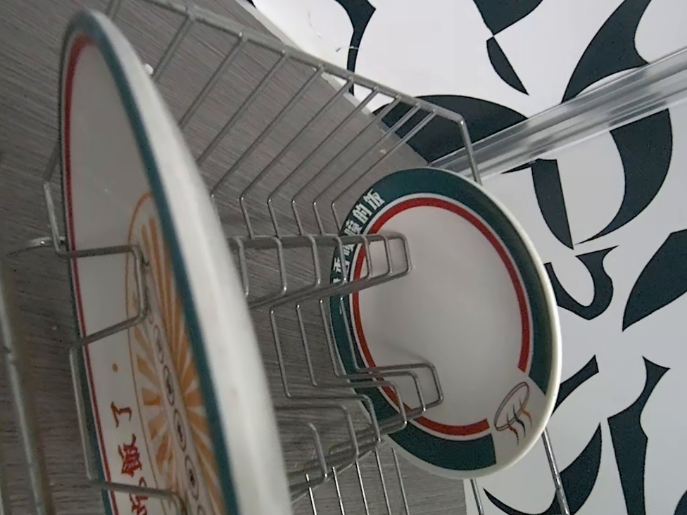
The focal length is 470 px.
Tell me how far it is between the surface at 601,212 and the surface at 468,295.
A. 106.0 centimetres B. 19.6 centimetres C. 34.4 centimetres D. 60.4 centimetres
C.
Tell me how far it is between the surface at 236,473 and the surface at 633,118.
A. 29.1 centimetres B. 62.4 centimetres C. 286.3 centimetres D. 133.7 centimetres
B.
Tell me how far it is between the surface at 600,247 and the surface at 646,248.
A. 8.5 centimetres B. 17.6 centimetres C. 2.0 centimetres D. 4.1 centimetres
D.
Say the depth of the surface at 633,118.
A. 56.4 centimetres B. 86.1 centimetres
A.
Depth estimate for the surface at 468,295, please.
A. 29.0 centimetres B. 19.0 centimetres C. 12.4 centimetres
A.
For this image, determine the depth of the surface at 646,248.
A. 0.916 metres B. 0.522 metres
B.
